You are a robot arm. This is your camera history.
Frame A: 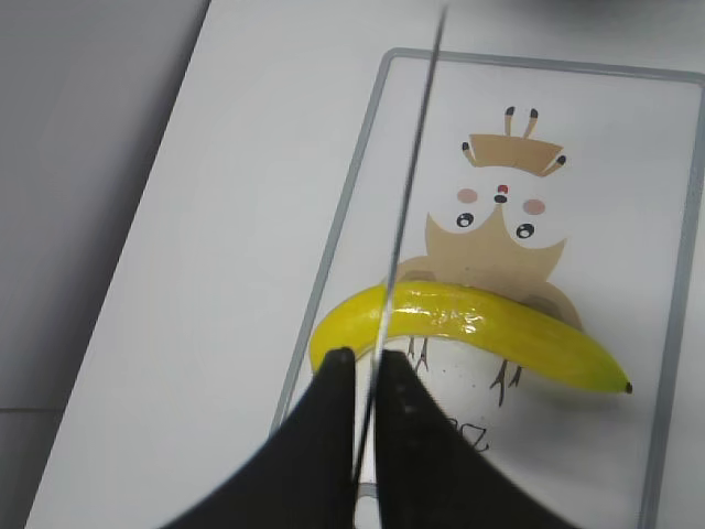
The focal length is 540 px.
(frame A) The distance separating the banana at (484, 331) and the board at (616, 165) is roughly 13.4 cm.
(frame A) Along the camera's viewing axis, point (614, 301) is 31.2 cm out.
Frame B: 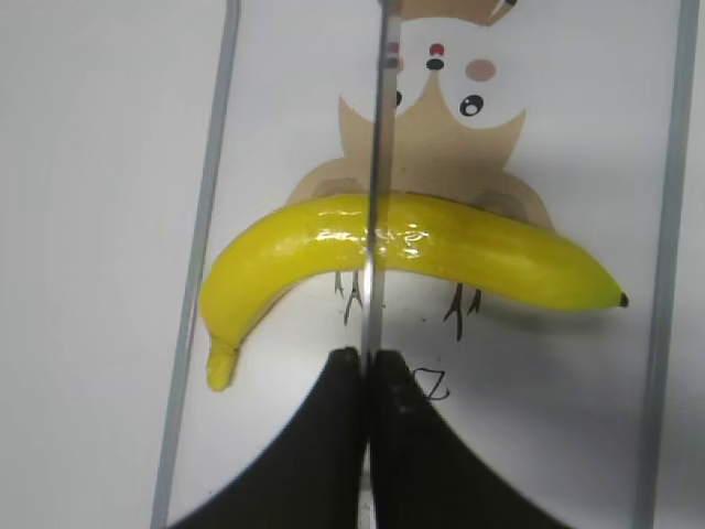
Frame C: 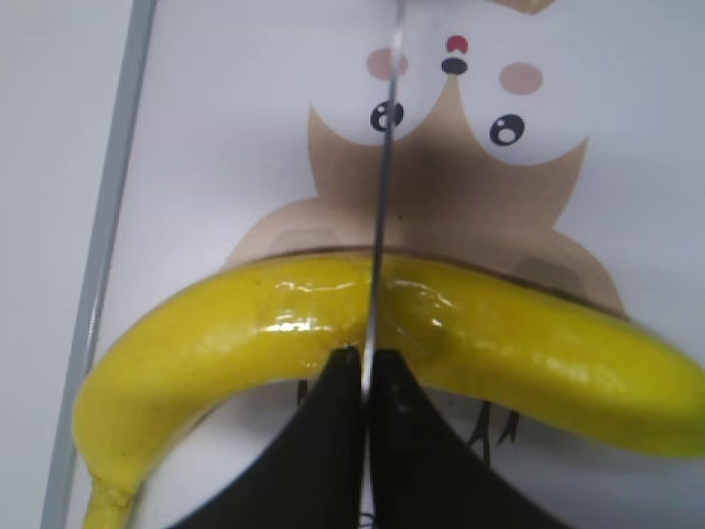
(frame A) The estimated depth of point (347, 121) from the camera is 38.5 cm.
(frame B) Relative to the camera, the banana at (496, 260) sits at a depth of 21.4 cm.
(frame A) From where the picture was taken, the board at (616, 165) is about 33.0 cm away.
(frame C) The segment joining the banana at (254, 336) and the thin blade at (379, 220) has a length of 5.3 cm.
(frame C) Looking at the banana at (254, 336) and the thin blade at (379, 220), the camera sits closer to the banana.
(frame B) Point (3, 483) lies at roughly 28.6 cm from the camera.
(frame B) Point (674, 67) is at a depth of 23.3 cm.
